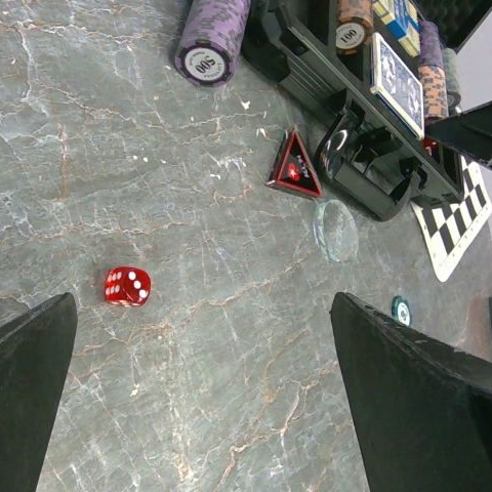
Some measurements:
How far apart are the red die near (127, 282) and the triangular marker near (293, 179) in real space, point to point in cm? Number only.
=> 18.5
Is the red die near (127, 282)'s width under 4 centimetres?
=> yes
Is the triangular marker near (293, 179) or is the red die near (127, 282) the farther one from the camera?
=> triangular marker
